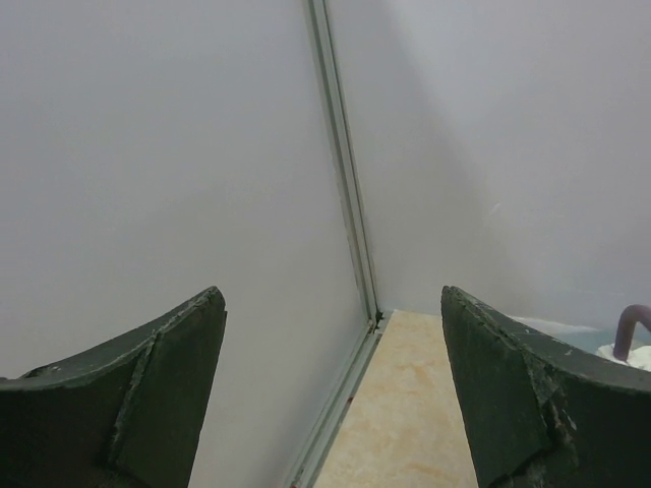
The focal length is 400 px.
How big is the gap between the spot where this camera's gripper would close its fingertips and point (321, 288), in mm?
562

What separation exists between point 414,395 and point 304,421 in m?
0.20

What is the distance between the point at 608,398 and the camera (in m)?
0.06

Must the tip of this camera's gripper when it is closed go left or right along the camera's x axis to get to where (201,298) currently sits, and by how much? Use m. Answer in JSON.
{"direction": "left", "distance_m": 0.043}

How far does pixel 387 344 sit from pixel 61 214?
62.2cm

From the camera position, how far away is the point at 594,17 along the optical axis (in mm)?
497

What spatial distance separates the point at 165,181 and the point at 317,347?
1.384 ft

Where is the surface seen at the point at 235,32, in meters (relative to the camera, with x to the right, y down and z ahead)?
(-0.115, -0.257, 0.476)

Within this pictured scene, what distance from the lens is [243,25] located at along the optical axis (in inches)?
19.22

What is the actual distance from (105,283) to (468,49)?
0.56 metres

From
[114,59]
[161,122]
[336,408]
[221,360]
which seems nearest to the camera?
[114,59]

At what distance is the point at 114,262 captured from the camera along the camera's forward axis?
357mm

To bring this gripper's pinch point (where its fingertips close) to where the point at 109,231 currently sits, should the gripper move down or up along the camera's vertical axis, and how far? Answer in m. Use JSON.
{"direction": "up", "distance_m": 0.031}

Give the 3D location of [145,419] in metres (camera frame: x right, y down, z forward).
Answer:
(-0.041, 0.039, 0.087)

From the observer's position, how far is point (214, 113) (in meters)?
0.45

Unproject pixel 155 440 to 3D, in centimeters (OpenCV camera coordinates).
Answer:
(-4.1, 4.6, 9.1)

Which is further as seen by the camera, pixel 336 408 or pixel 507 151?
pixel 336 408

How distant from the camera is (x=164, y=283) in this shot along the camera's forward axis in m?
0.41

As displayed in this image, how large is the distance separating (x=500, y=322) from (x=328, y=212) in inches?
24.11

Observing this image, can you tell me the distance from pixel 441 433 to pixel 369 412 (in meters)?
0.12

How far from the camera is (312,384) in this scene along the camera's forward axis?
700 mm

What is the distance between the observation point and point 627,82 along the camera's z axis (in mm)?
516

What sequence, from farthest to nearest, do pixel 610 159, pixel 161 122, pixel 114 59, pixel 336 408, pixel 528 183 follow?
pixel 336 408, pixel 528 183, pixel 610 159, pixel 161 122, pixel 114 59

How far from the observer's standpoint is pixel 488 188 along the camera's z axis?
666mm

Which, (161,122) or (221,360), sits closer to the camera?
(161,122)

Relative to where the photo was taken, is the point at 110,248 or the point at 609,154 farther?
the point at 609,154

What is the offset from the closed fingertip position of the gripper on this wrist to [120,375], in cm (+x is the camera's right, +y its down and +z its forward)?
(-4.2, 0.6, -7.2)
